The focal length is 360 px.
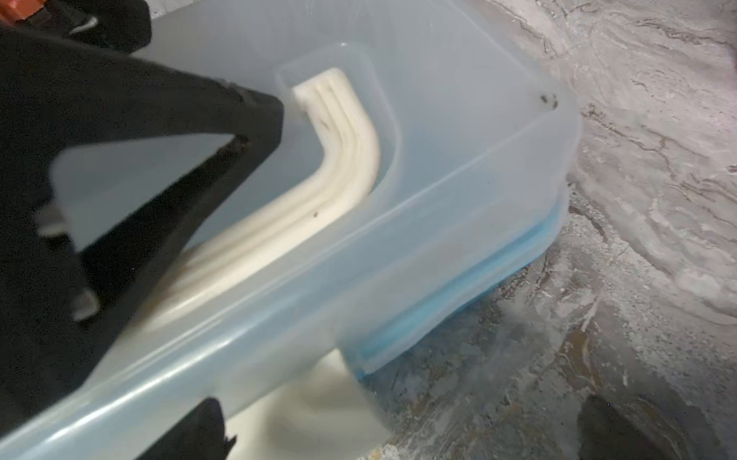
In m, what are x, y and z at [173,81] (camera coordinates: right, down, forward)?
(-0.041, -0.030, 0.081)

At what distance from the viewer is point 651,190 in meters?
0.23

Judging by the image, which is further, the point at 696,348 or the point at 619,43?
the point at 619,43

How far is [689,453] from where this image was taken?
170 millimetres

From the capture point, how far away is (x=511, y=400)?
19.1cm

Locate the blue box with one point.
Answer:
(434,63)

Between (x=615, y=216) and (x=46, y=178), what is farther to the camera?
(x=615, y=216)

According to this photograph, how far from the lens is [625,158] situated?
0.786ft

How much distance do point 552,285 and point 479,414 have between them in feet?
0.27

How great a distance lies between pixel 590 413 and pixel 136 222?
0.12m

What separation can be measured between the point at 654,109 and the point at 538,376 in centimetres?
21.2

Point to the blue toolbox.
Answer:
[443,231]

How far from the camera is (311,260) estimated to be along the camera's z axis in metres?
0.10

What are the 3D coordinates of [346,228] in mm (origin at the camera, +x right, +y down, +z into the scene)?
(-6, -1, 109)

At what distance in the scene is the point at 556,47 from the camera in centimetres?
29.3

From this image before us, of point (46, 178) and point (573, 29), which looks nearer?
point (46, 178)

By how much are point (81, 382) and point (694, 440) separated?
0.25 metres

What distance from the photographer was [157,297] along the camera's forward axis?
0.344 feet

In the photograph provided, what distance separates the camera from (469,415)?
0.629 feet
